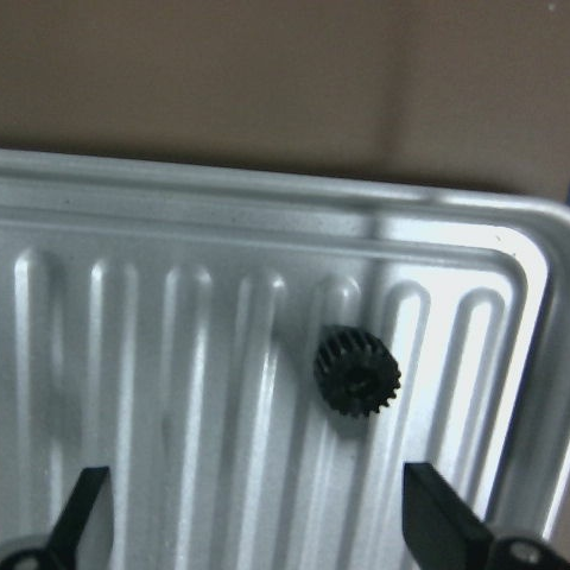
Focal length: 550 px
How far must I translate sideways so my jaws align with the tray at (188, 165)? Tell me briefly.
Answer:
That's 19mm left.
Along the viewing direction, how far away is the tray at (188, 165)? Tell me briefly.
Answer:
Approximately 146mm.
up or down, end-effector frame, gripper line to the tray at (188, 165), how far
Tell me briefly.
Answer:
Move 90mm up.
